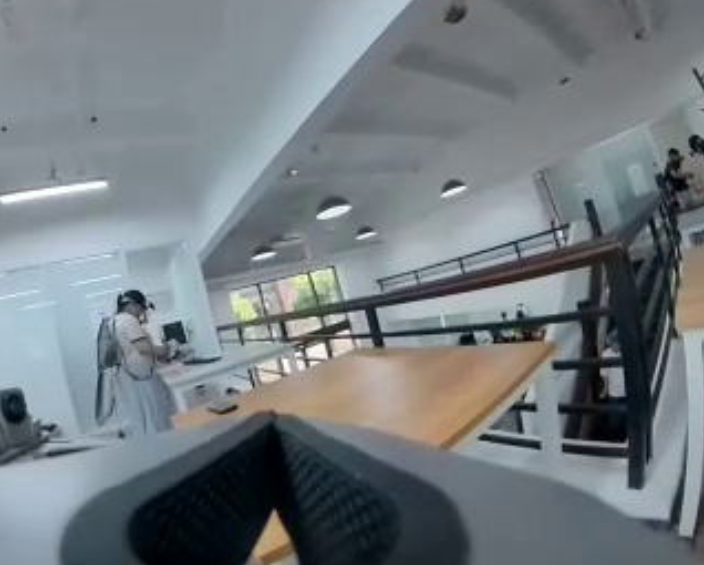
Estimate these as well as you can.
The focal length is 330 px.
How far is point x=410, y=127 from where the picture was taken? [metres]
about 5.933 metres
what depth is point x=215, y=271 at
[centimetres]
about 599.8 centimetres
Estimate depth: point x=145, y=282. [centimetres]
about 421.4 centimetres
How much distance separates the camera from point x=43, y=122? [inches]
about 100.2 inches
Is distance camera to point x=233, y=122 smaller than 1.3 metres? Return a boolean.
false
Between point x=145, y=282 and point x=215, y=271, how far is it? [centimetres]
about 183.5 centimetres
